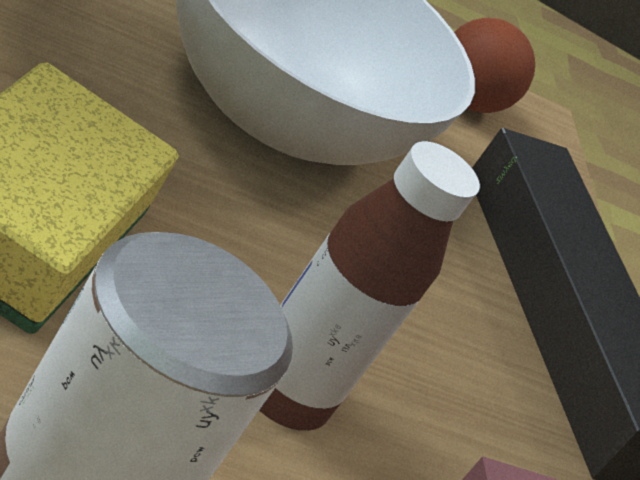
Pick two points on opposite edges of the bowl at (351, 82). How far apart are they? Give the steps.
Physical size ≈ 14.5 cm
Edges: (201, 82), (474, 82)
Apparent size = 474 - 201 = 273 px
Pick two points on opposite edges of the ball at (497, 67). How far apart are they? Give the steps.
Physical size ≈ 5.3 cm
Edges: (489, 18), (505, 108)
Apparent size = √((505 - 489)² + (108 - 18)²) = 91 px
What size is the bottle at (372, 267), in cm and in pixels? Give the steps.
Physical size ≈ 13.6 cm
Edges: (264, 413), (457, 155)
Apparent size = √((457 - 264)² + (413 - 155)²) = 322 px
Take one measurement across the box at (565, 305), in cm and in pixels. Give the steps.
Physical size ≈ 5.8 cm
Edges: (528, 321), (630, 279)
Apparent size = √((630 - 528)² + (321 - 279)²) = 110 px
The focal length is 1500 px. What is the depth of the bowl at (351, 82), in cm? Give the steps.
Distance from the camera = focal length × physical size / apparent size = 1500 × 14.5 / 273 = 79.7 cm
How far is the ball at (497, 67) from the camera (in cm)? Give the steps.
Distance from the camera = focal length × physical size / apparent size = 1500 × 5.3 / 91 = 87.4 cm
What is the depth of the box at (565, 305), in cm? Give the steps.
Distance from the camera = focal length × physical size / apparent size = 1500 × 5.8 / 110 = 79.1 cm
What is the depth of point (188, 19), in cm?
72.5
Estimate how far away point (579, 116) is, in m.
2.908
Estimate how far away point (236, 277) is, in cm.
47.0
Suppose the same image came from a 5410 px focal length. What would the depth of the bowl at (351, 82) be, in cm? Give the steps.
Distance from the camera = focal length × physical size / apparent size = 5410 × 14.5 / 273 = 287.3 cm
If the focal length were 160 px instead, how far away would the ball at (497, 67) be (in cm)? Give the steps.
Distance from the camera = focal length × physical size / apparent size = 160 × 5.3 / 91 = 9.3 cm
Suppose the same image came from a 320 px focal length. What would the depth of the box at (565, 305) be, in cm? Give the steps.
Distance from the camera = focal length × physical size / apparent size = 320 × 5.8 / 110 = 16.9 cm
